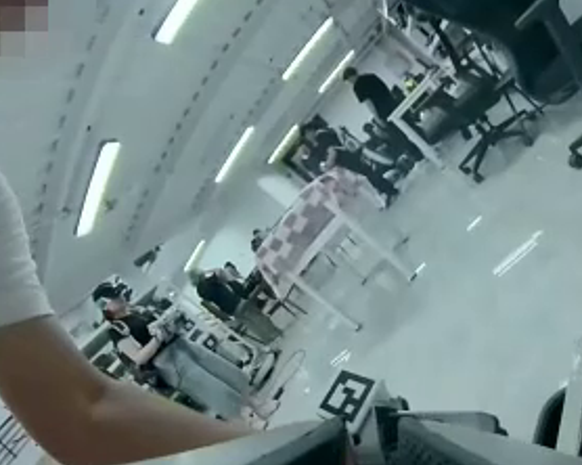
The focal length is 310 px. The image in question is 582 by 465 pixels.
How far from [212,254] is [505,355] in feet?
14.58

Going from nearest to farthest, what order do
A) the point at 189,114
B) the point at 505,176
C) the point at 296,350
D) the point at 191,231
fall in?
the point at 505,176 < the point at 296,350 < the point at 189,114 < the point at 191,231

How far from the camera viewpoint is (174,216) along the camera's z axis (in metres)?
5.04

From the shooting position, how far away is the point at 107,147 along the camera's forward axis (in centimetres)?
277.4

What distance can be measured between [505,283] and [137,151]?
406.3 cm

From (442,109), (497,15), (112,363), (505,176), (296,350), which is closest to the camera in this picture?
(497,15)

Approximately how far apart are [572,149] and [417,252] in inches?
44.89

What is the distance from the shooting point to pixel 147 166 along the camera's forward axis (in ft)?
13.93

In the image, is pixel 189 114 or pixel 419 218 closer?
pixel 419 218

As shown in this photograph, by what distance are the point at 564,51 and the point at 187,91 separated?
3965mm

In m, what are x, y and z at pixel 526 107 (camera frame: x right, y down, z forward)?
(1.619, -0.961, 1.813)

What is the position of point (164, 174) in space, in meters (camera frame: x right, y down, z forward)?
(-1.770, -0.807, 4.491)

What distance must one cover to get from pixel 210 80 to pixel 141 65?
1207 mm

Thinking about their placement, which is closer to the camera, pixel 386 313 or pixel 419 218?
pixel 386 313

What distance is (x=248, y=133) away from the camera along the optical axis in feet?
15.67

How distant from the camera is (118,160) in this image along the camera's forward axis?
3.60m

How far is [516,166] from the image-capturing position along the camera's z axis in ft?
4.81

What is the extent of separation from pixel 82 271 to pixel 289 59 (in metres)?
4.26

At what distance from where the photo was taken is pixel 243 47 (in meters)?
3.69

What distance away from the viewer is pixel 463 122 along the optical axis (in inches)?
67.64

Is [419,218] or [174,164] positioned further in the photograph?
[174,164]

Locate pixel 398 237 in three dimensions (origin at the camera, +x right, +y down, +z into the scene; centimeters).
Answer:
(84.8, 3.1, 241.7)

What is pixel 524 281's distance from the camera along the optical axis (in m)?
0.84
